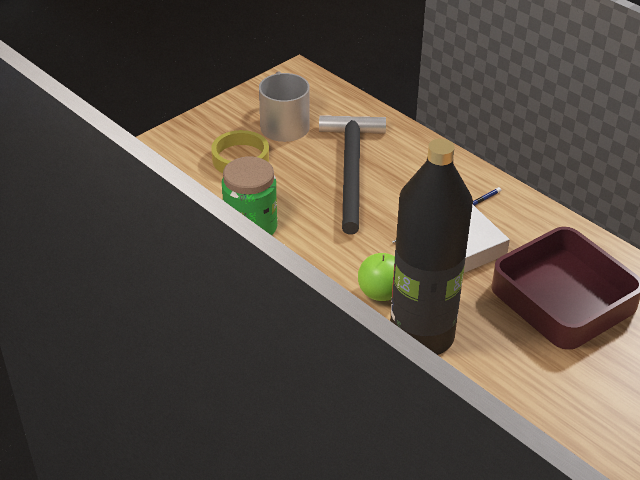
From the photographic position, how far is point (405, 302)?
134.4 centimetres

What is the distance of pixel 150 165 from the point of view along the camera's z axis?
1.059 metres

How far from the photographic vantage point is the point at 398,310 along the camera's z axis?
1.366 metres

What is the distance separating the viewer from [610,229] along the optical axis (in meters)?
2.080

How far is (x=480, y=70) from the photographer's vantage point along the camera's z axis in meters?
2.138

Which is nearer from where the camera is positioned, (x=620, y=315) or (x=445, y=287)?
(x=445, y=287)

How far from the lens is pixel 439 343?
1384 millimetres

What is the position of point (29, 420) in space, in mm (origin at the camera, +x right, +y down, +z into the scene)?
(-512, 318, 1875)

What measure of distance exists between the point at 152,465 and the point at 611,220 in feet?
3.443

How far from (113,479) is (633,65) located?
1120 millimetres

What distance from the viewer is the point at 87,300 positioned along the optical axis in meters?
1.368

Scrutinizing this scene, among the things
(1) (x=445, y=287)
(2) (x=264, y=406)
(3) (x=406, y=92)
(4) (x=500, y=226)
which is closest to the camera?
(2) (x=264, y=406)

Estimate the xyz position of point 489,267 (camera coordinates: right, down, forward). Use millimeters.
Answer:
(243, 39, 1524)

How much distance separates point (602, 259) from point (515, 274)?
0.122 meters

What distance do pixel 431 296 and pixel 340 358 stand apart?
1.274 ft

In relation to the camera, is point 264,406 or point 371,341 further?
point 264,406

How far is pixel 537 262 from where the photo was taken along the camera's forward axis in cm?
152.8
